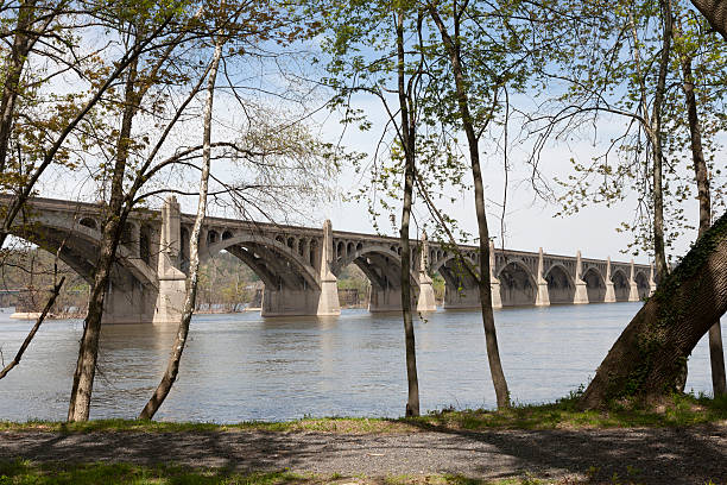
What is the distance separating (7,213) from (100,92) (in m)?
3.35

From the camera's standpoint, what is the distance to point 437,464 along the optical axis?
8164 millimetres

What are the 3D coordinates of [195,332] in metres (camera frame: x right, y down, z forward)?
(-15.97, 8.52, 65.88)

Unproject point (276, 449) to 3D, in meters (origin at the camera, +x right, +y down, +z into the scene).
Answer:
(-1.19, 2.81, 9.41)

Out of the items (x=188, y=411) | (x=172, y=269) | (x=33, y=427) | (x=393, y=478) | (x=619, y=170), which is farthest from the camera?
(x=172, y=269)

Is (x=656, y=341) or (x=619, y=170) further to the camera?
(x=619, y=170)

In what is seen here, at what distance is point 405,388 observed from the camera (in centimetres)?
2427

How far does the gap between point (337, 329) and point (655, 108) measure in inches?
2007

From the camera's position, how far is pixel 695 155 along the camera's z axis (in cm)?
1306

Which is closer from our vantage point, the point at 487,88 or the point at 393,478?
the point at 393,478

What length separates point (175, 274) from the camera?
2431 inches

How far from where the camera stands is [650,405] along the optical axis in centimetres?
1044

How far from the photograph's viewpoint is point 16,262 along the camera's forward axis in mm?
13836

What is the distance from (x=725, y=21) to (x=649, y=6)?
438 cm

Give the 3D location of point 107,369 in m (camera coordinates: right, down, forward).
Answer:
(-11.62, 5.74, 31.48)

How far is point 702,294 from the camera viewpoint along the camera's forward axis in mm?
9969

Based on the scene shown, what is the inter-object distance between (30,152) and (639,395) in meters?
11.0

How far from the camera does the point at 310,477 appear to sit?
7602 mm

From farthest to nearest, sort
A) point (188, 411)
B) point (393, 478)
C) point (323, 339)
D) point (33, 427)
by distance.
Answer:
1. point (323, 339)
2. point (188, 411)
3. point (33, 427)
4. point (393, 478)

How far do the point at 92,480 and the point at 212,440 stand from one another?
2.79 metres

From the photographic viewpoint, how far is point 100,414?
1939 cm

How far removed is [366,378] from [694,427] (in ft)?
61.4

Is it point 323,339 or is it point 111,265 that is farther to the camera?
point 323,339
